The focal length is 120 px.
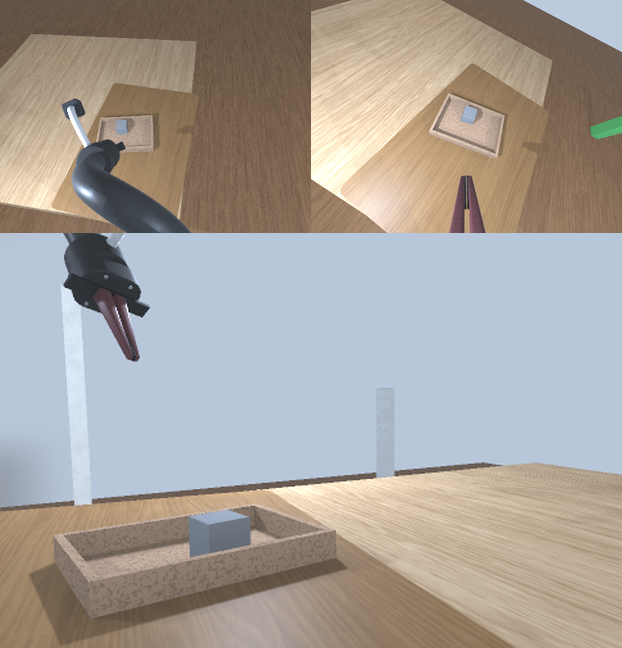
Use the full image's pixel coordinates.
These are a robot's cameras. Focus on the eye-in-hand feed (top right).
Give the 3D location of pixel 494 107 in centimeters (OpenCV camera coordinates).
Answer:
(10.5, -3.5, 46.8)

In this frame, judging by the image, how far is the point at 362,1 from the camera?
22.88 inches

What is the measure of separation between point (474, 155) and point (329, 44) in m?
0.621

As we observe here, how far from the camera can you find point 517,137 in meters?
0.429

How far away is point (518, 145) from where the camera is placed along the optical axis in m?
0.416

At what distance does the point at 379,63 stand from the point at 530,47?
2.569 meters

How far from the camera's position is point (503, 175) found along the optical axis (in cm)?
36.0

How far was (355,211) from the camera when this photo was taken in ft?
2.593

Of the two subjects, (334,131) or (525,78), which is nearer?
(334,131)

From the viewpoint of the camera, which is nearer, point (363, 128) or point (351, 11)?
point (363, 128)

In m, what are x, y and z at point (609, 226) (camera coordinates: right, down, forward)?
(1.275, 0.978, 1.105)

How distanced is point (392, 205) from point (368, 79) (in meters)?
0.378

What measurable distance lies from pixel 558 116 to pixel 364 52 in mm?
1958

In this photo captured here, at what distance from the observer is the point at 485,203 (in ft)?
1.040

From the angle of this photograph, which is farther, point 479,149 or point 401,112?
point 401,112

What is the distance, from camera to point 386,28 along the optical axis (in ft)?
1.749

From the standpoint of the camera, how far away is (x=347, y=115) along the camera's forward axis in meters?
0.340
